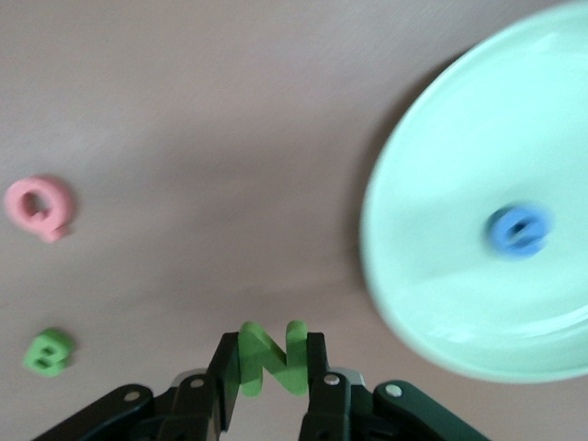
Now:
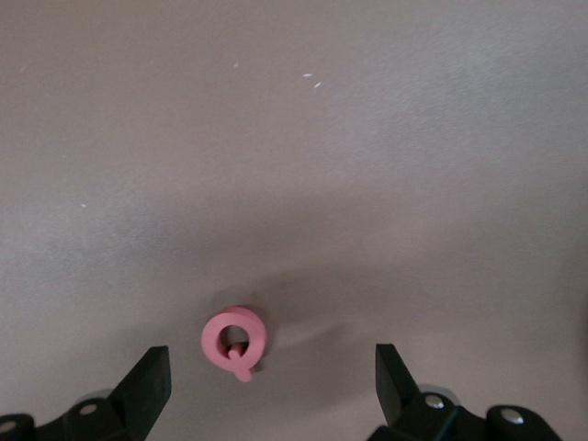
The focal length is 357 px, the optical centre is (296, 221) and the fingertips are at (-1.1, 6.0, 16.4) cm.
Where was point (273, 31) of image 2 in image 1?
out of view
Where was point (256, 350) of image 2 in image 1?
[56, 218]
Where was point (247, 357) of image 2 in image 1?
[47, 223]
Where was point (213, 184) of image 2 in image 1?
out of view
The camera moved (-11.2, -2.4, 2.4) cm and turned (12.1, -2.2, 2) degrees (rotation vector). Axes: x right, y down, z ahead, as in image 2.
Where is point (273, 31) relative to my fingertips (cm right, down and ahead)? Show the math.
In image 1: out of view, so can't triangulate
Depth by eye ≈ 17.1 cm
Right of the camera = (x − centre x) × depth ÷ focal length = (273 − 296) × 17.1 ÷ 357 = -1.1 cm
Down from the camera = (y − centre y) × depth ÷ focal length = (31 − 221) × 17.1 ÷ 357 = -9.1 cm
Offset = (right, down, depth) − fingertips = (-1.1, -9.1, 17.1) − (-1.1, 6.0, 16.4) = (0.0, -15.1, 0.7) cm
Between the fingers? no
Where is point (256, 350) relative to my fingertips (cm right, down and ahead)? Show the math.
In image 1: (56, 218)
Lens distortion: small
Corrected for the turn = (56, 218) rotated by (-12.1, 2.2, -2) degrees = (72, 302)
Shift in x = 72 − 256 = -184 px
Pixels from centre = 72 − 296 = -224 px
Depth = (focal length × move right − pixels from centre × move ahead) ÷ shift = (357 × (-11.2) − (-224) × 2.4) ÷ (-184) = (-3998.4 − (-537.6)) ÷ (-184) = -3460.8 ÷ (-184) = 18.8 cm
Right of the camera = (x − centre x) × depth ÷ focal length = (256 − 296) × 18.8 ÷ 357 = -2.1 cm
Down from the camera = (y − centre y) × depth ÷ focal length = (350 − 221) × 18.8 ÷ 357 = 6.8 cm
Offset = (right, down, depth) − fingertips = (-2.1, 6.8, 18.8) − (-1.1, 6.0, 16.4) = (-1.0, 0.8, 2.4) cm
Between the fingers? no
